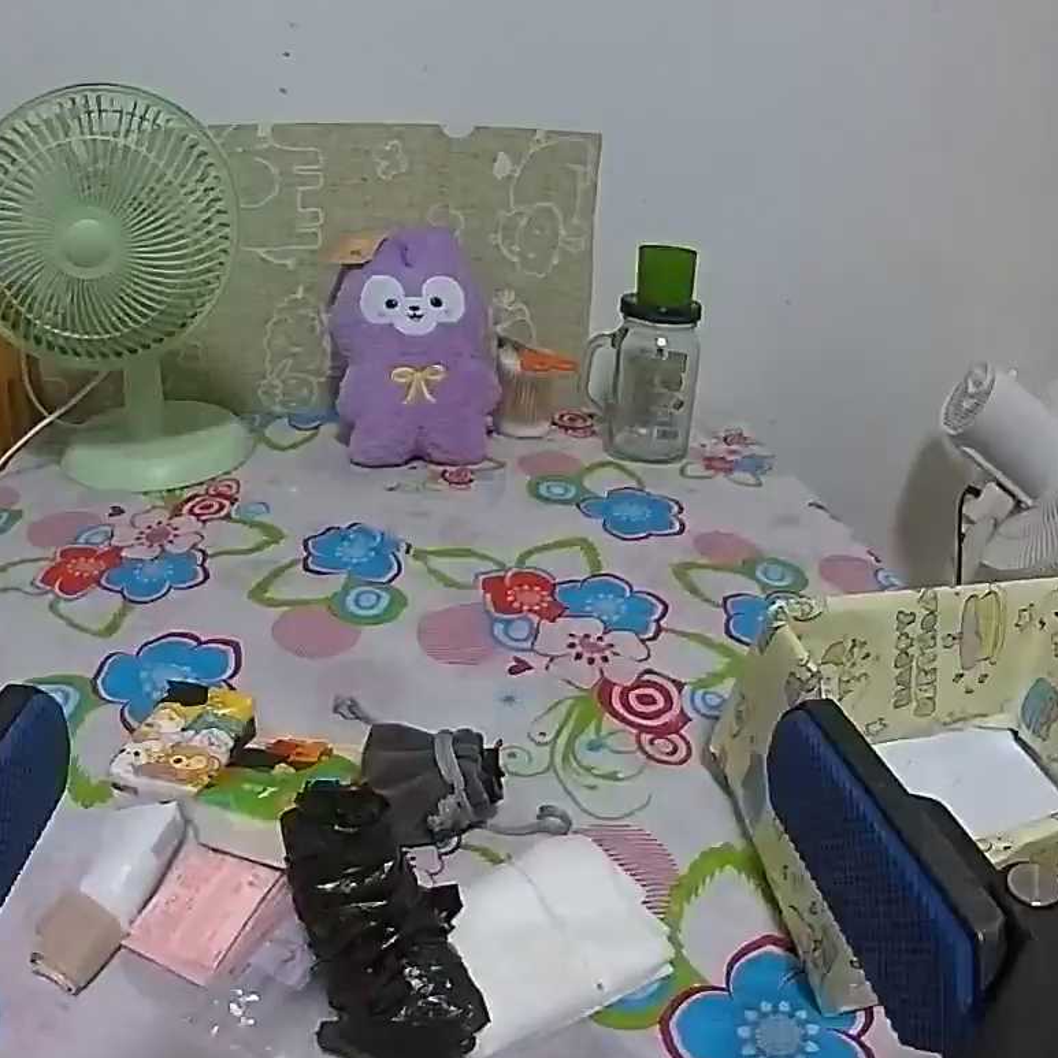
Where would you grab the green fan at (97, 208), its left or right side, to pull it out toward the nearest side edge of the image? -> Left.
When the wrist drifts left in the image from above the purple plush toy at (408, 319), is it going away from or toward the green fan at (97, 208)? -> Toward.
